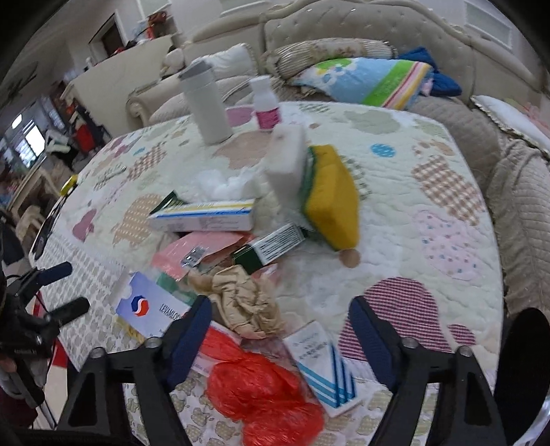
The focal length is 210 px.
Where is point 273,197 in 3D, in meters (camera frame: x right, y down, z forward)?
(-0.002, -0.032, 0.267)

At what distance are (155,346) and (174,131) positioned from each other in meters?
0.61

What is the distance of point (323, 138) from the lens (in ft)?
1.12

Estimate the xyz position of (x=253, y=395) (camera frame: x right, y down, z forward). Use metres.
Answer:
(-0.013, 0.104, 0.099)

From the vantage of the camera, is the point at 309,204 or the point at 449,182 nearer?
the point at 309,204

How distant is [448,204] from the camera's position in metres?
0.21

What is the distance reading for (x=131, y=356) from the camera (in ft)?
0.18

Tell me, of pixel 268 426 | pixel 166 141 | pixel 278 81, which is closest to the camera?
pixel 268 426

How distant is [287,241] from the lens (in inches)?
7.82

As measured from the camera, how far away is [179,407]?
12.6cm

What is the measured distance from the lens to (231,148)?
1.217ft

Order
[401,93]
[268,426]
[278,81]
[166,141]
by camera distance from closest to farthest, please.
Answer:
[268,426] < [166,141] < [401,93] < [278,81]

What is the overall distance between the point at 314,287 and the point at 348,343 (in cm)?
6.0

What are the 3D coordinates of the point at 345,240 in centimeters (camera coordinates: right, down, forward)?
(6.2, 1.5, 18.2)

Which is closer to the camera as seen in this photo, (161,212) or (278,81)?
(161,212)

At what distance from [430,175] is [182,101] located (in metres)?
1.46

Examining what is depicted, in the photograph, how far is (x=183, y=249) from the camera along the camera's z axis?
0.617 feet

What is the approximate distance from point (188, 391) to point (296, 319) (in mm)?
123

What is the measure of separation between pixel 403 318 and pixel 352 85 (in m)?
0.90

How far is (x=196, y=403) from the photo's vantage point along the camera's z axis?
128mm

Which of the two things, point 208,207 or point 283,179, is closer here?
point 283,179

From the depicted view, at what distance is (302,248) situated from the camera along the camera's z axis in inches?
8.41

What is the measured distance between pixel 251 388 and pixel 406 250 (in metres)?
0.19
